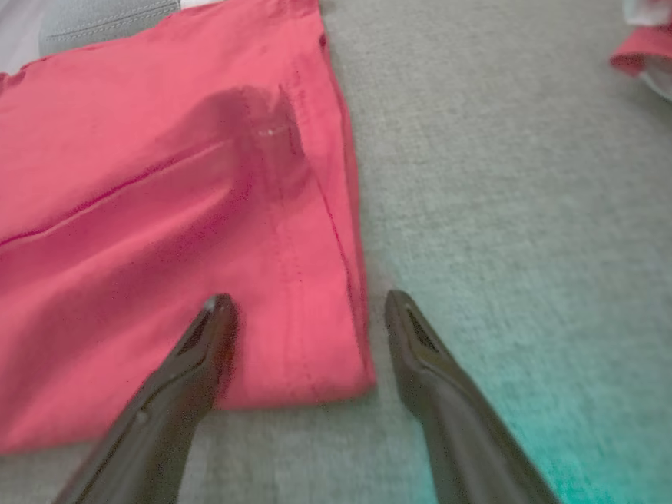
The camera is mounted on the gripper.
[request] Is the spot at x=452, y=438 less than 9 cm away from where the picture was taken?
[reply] yes
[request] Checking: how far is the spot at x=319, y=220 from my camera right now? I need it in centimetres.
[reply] 10.8 cm
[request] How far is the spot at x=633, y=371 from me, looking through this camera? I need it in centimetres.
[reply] 8.5 cm
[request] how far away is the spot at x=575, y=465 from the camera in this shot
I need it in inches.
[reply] 3.0 in
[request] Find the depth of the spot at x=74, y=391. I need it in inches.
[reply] 3.5 in
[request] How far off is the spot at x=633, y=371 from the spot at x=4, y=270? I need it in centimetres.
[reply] 16.9 cm
